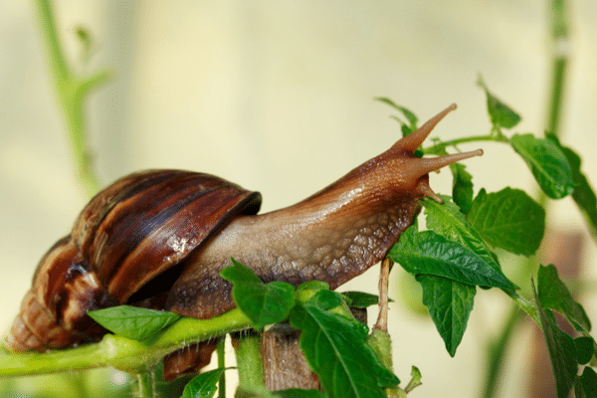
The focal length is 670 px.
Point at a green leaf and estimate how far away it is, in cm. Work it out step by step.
Location: (445, 260)
Endpoints: (395, 244), (515, 287)
Span in pixels = sqrt((515 - 395)^2 + (287 - 244)^2) = 127 px
Actual span ≈ 3.1 cm
Depth = focal length * actual span / span in pixels = 670 * 3.1 / 127 = 16.4 cm
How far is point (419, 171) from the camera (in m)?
0.194
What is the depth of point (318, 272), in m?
0.198
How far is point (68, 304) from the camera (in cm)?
21.5
